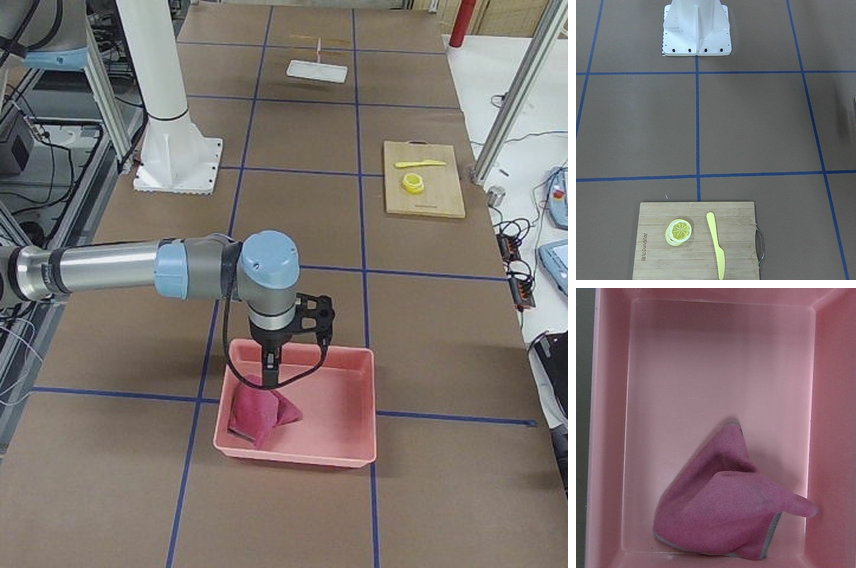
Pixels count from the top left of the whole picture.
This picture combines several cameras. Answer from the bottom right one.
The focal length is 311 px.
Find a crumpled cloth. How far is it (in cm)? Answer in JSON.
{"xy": [726, 515], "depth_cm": 32.2}
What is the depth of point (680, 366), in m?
0.373
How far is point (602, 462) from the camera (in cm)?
29.4
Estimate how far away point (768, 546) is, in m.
0.371
